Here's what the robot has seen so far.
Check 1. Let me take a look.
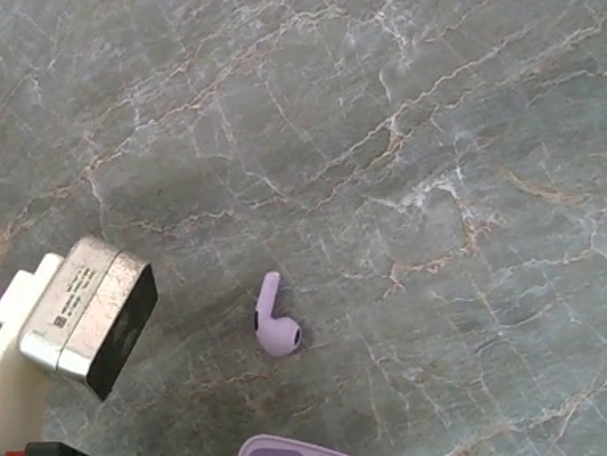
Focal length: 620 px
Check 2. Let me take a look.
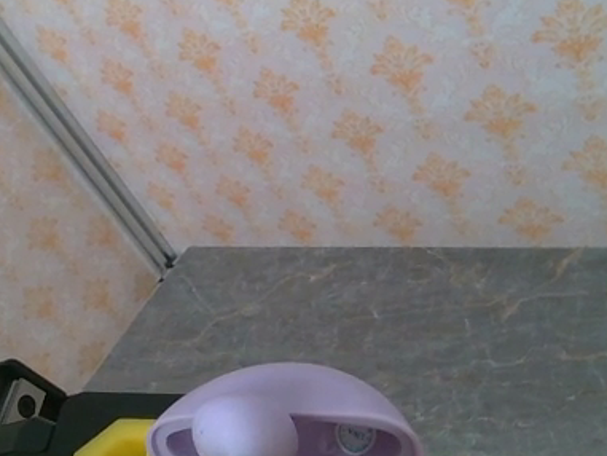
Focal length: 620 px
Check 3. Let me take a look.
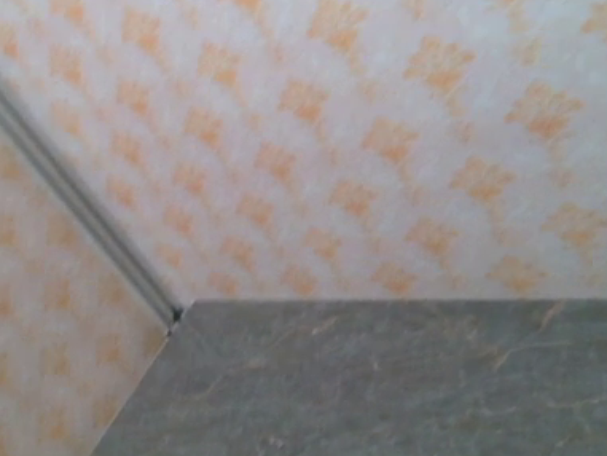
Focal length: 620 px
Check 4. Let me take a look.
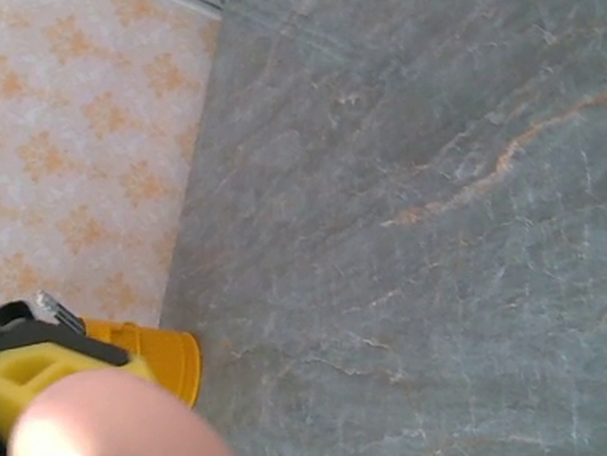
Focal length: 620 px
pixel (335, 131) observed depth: 0.497 m.
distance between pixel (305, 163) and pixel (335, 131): 0.043 m.
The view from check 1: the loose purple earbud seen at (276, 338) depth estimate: 0.248 m.
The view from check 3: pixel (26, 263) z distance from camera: 0.843 m.
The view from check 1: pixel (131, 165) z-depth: 0.280 m.
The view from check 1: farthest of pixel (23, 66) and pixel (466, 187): Pixel (23, 66).
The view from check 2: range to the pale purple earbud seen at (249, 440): 0.091 m.
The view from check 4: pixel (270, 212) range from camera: 0.553 m.
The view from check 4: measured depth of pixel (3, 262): 0.685 m.
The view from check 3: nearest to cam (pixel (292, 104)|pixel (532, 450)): Pixel (532, 450).
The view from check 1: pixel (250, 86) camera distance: 0.268 m.
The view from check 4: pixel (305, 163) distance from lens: 0.525 m.
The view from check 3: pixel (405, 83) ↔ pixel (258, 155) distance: 0.202 m.
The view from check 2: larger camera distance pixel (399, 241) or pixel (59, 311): Pixel (59, 311).
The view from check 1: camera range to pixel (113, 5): 0.296 m.
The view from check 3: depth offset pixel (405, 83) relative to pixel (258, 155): -0.137 m.
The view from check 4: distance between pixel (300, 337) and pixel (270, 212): 0.128 m.
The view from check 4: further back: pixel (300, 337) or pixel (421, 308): Pixel (300, 337).
